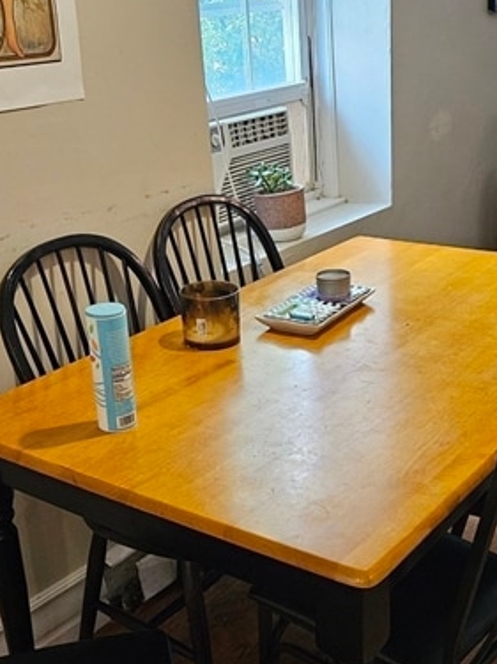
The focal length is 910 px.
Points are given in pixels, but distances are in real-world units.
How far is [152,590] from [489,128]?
7.14ft

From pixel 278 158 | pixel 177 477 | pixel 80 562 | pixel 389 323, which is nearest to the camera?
pixel 177 477

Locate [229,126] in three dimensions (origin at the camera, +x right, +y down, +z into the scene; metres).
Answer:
(-0.06, -0.58, 2.65)

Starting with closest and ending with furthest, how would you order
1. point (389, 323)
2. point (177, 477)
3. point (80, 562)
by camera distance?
point (177, 477) < point (389, 323) < point (80, 562)

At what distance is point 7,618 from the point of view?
1575 millimetres

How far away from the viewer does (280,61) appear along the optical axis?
287 centimetres

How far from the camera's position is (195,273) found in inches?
88.4

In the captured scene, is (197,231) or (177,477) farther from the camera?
(197,231)

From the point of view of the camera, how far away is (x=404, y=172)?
119 inches

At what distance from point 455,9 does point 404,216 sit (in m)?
0.73

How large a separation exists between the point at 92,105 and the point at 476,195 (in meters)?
1.90

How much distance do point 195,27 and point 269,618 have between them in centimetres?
134

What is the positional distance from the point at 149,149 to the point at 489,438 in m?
1.13

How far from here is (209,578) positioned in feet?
6.38

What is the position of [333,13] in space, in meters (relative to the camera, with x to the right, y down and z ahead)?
(0.27, -0.99, 2.92)

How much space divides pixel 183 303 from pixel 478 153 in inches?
80.2

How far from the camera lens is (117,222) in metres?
2.06

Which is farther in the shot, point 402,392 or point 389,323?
point 389,323

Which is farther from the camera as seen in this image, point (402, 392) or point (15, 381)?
point (15, 381)

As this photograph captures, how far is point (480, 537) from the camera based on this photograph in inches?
46.0

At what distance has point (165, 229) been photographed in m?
2.11

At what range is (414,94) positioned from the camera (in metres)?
3.02

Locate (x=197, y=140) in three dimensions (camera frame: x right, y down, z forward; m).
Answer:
(-0.12, -0.46, 2.22)
